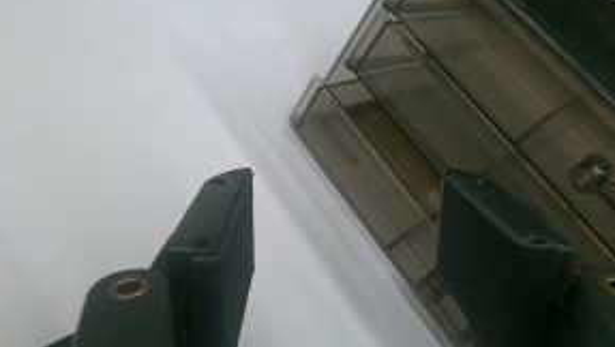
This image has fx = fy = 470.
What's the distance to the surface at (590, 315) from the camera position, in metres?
0.061 metres from the camera.
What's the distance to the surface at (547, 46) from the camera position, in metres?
0.154 metres from the camera.
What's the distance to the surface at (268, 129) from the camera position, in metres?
0.220 metres from the camera.
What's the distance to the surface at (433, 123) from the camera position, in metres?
0.192 metres from the camera.
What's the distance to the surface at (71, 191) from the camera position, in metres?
0.161 metres from the camera.
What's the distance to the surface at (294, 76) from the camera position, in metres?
0.252 metres from the camera.
